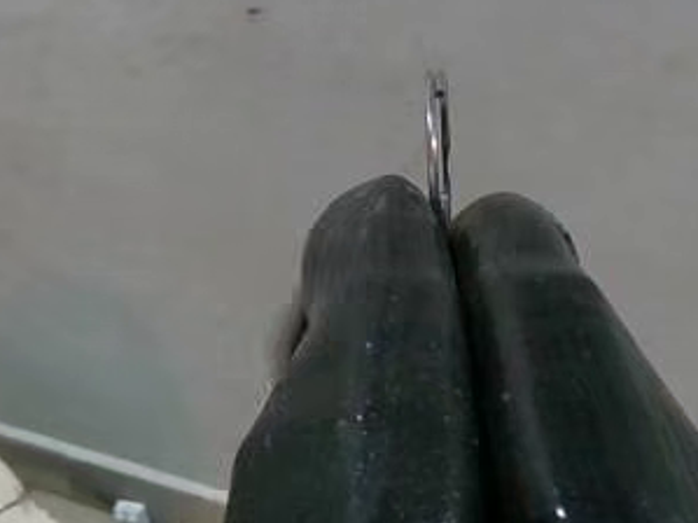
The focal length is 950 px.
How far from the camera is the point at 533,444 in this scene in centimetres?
6.2

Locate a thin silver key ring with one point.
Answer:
(437, 134)

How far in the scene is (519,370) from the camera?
0.067 m

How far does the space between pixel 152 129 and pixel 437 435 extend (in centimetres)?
87.4

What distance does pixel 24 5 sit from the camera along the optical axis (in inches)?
34.74

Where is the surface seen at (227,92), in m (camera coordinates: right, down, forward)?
(-0.110, -0.154, 0.860)

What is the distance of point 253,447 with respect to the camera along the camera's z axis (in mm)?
65

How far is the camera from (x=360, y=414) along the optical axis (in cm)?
6.2

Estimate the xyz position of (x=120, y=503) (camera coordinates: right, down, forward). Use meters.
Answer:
(-0.276, 0.291, 1.180)

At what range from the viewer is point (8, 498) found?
3.269 feet

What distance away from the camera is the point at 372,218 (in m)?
0.086

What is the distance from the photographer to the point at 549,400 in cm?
6.4
